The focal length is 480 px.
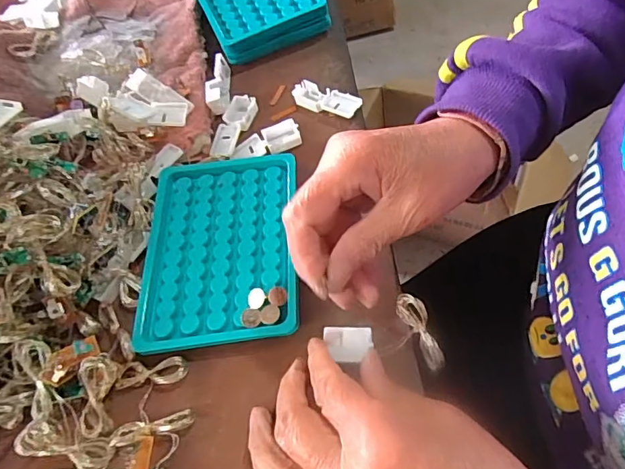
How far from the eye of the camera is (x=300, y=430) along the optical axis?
22.2 cm

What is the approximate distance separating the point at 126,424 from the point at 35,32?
1.172ft

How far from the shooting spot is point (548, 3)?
289 mm

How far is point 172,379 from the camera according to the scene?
0.947ft

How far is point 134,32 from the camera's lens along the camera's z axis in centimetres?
45.3

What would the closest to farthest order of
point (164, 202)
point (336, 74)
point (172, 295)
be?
point (172, 295)
point (164, 202)
point (336, 74)

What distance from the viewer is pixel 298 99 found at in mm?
383

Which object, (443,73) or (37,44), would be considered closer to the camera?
(443,73)

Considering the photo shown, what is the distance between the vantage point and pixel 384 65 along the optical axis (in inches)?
58.00

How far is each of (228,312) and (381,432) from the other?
0.420ft

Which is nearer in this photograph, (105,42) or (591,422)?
(591,422)

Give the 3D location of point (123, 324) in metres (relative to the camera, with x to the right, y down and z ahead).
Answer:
(-0.114, 0.055, 0.319)

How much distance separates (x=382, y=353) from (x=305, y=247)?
0.264ft

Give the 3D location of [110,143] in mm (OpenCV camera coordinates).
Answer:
(-141, -66, 360)

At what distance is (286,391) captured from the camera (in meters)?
0.244

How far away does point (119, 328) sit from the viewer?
1.000ft

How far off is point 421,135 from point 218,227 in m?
0.157

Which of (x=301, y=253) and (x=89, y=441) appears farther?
(x=89, y=441)

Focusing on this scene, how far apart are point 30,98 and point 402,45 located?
1.304 meters

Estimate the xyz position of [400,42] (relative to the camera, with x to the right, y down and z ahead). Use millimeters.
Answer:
(280, -610, 1474)

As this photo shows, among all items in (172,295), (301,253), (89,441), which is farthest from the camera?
(172,295)

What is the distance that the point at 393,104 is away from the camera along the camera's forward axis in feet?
3.734

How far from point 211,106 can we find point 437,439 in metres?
0.295
